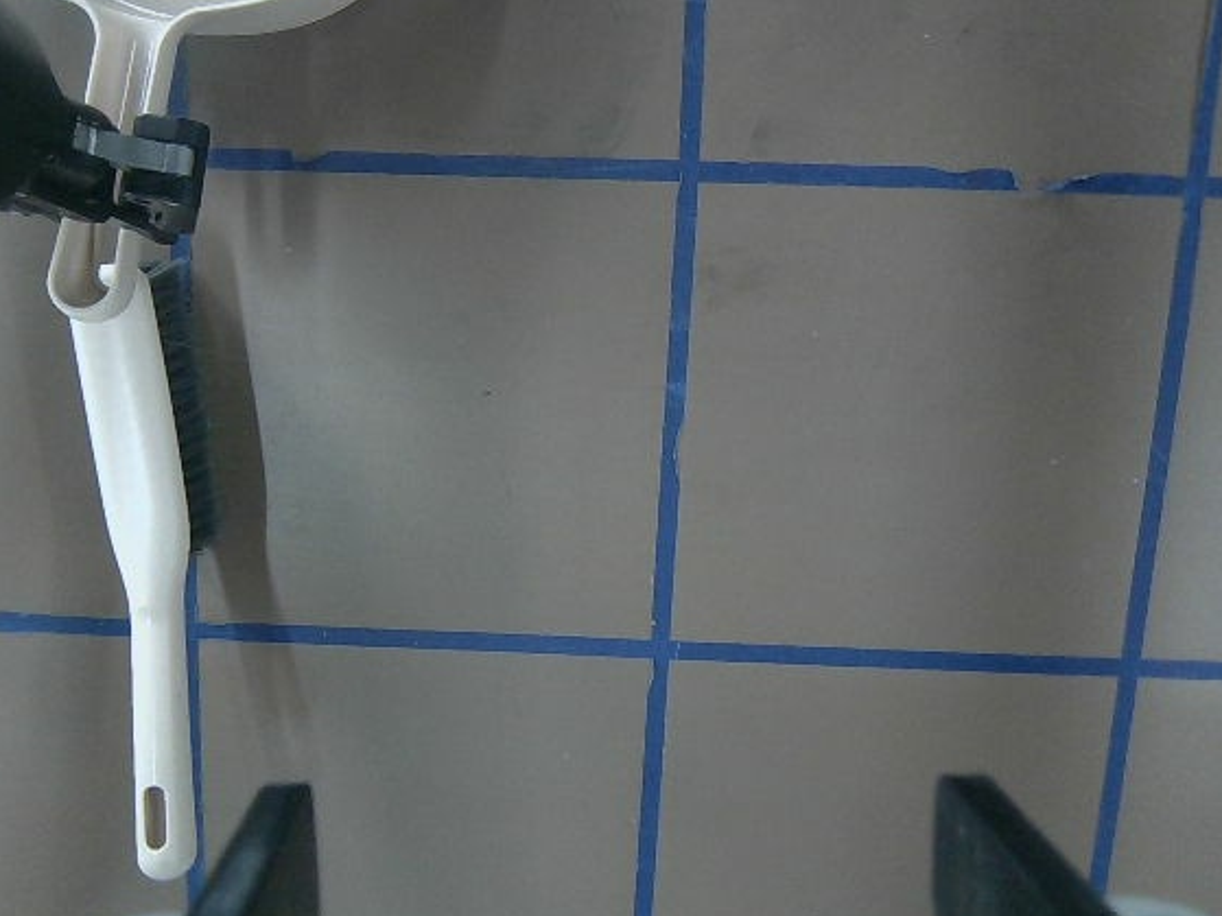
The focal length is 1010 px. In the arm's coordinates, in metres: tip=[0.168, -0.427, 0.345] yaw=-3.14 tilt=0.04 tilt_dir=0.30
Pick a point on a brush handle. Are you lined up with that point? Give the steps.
Brush handle: pixel (119, 348)
Going straight down, the gripper lands at: (600, 478)
Gap right in the image ~ -0.213 m
Gap up in the image ~ 0.068 m
Image right, in the arm's axes = (cos(yaw), sin(yaw)) = (cos(-3.14), sin(-3.14)) = (-1.000, -0.002)
Image up, in the arm's axes = (-sin(yaw), cos(yaw)) = (0.002, -1.000)
Move = gap right * image right + gap up * image up = -0.213 * (-1.000, -0.002) + 0.068 * (0.002, -1.000) = (0.213, -0.068) m
Target = tip + move = (0.168, -0.427) + (0.213, -0.068) = (0.381, -0.495) m
Length of the move = sqrt(0.213**2 + (-0.068)**2) = 0.224 m
Lined up (within 0.02 m)? 0.224 >= 0.02, so no
